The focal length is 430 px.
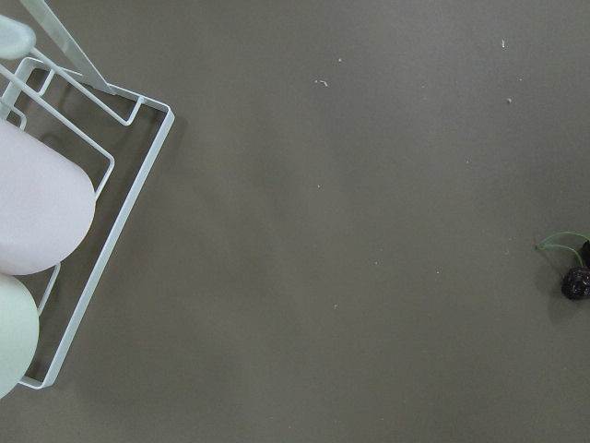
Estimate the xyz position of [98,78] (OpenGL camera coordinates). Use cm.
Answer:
(-15.3, 11.3, -33.2)

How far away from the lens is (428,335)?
0.322 meters

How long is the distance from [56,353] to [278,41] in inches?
11.83

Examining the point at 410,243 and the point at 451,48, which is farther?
the point at 451,48

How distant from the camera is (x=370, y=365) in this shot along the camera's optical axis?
0.316 meters

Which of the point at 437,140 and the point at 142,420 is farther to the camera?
the point at 437,140

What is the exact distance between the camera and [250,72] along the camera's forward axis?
0.364 meters

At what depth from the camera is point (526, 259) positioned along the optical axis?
33.7cm

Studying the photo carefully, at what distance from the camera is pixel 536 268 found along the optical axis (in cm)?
33.6

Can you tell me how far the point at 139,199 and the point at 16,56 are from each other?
15.8cm

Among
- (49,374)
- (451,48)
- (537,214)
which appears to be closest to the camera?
(49,374)

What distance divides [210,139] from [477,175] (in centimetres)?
22.0

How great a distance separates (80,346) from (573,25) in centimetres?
49.4

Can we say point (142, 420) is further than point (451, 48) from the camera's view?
No

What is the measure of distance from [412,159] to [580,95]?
163mm

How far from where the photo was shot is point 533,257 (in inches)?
13.29

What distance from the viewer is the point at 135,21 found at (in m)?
0.371

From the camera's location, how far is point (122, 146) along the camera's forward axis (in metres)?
0.345

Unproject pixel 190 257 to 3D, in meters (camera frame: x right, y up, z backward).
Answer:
(-0.081, -0.025, -0.329)

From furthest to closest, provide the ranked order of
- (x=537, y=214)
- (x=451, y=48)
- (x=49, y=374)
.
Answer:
(x=451, y=48)
(x=537, y=214)
(x=49, y=374)

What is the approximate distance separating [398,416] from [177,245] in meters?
0.207

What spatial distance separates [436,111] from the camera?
362mm

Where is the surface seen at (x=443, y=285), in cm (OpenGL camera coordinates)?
(11.4, -4.7, -33.0)
